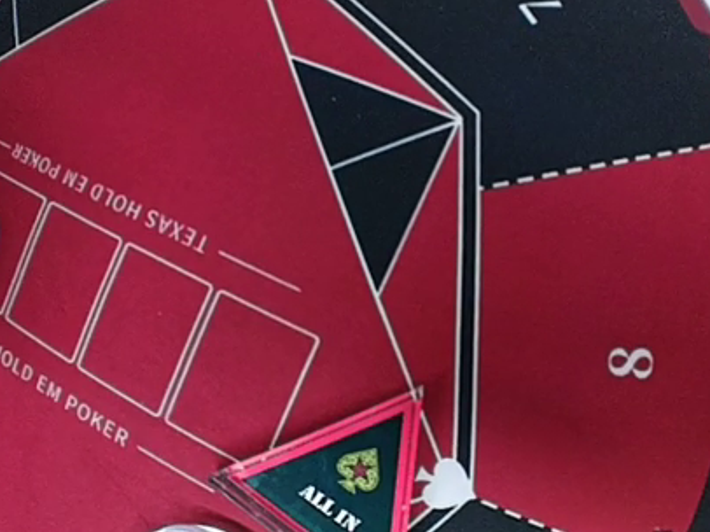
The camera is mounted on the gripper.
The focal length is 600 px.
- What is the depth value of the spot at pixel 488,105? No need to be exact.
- about 7in
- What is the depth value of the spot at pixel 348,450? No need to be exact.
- about 7in
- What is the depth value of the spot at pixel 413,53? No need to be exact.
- about 7in
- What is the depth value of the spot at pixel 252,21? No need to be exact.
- about 8in
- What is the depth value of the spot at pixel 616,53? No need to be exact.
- about 7in
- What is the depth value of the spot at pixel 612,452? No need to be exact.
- about 6in
